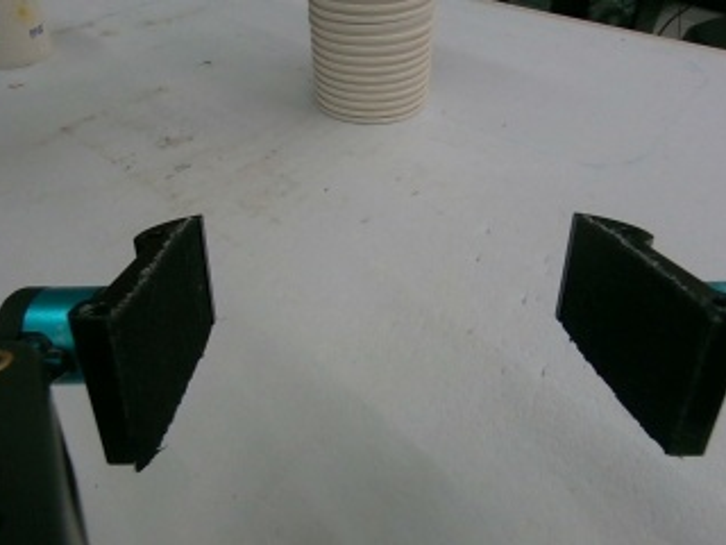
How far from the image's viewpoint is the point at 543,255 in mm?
213

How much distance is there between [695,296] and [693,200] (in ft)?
0.654

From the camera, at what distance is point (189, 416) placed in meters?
0.160

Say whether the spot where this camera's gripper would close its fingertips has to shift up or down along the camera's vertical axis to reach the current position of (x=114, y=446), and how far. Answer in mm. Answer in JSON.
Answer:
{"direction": "down", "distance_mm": 20}

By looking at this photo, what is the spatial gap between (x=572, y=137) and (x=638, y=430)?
181 millimetres

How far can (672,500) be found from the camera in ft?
0.463

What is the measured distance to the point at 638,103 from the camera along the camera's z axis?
1.015ft

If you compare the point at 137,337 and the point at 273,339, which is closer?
the point at 137,337

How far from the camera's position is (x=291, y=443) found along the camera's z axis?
154mm

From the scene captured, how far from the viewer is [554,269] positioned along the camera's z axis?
207 millimetres

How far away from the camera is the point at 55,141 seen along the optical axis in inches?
11.29

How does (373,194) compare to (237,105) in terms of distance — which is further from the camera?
(237,105)

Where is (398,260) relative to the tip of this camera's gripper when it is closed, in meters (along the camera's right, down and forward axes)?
(0.010, -0.012, 0.099)

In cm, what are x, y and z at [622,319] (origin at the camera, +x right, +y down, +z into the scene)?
(4.7, 0.8, 9.1)

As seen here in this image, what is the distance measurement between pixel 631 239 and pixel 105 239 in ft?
0.701

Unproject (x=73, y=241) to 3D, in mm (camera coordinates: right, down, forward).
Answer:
(-134, -14, 223)

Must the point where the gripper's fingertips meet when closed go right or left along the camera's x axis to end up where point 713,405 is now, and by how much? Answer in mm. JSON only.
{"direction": "right", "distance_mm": 49}

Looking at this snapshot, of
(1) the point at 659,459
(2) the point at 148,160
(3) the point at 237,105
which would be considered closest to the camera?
(1) the point at 659,459

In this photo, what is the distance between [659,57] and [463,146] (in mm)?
194

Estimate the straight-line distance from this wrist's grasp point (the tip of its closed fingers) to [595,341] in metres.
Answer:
0.044

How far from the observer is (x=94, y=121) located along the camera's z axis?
30.4 centimetres

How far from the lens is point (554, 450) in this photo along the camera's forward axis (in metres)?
0.151

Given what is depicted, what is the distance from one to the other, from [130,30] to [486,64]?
0.997 feet

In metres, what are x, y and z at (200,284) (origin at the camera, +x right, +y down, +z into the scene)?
(-0.035, 0.003, 0.107)

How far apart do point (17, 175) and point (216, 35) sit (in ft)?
0.711

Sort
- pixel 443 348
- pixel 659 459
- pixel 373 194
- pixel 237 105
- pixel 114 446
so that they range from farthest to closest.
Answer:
pixel 237 105 > pixel 373 194 > pixel 443 348 > pixel 659 459 > pixel 114 446
